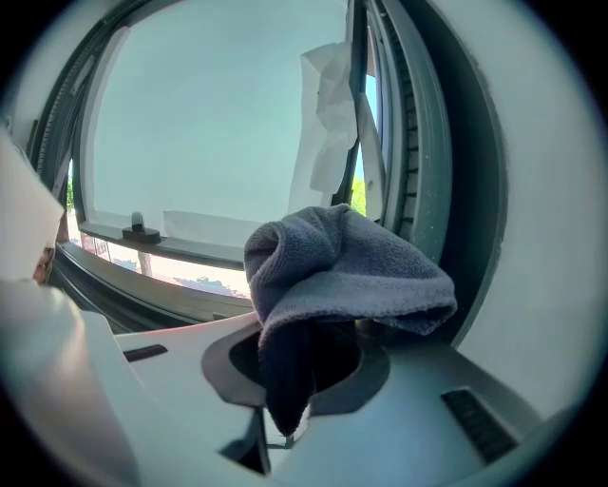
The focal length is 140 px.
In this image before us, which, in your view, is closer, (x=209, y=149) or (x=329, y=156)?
(x=329, y=156)

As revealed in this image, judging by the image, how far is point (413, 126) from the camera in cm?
6.4

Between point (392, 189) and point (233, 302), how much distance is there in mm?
227

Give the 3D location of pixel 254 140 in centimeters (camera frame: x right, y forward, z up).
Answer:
(-8.2, 20.5, 16.7)

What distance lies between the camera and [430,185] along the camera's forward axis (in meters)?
0.06

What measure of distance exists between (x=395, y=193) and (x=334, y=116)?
0.14 meters

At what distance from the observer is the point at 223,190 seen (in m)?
0.23

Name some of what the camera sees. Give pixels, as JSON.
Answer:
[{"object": "cloth", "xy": [341, 277]}]

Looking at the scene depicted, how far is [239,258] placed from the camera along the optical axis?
23.5cm

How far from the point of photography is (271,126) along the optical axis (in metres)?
0.20

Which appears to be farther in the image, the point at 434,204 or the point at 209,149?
the point at 209,149

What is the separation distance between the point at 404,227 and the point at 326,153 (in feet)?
0.39

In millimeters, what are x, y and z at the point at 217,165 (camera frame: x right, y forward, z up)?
(-151, 213, 131)

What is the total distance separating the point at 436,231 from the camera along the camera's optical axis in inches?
2.63

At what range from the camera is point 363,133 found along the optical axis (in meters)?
0.14

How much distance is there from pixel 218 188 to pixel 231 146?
3.08 inches

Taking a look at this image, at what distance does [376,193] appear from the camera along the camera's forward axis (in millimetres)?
127
